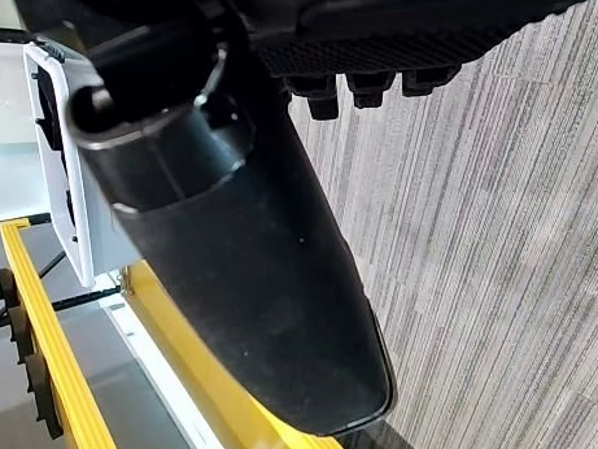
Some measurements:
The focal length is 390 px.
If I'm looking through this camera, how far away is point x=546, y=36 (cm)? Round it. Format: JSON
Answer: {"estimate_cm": 54}
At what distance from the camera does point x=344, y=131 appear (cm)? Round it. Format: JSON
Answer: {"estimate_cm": 89}
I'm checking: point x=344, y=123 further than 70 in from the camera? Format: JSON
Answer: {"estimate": false}
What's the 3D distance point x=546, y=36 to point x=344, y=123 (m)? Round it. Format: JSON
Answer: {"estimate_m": 0.44}
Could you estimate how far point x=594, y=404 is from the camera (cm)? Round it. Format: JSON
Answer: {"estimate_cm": 59}
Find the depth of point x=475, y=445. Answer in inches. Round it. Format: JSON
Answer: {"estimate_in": 31}
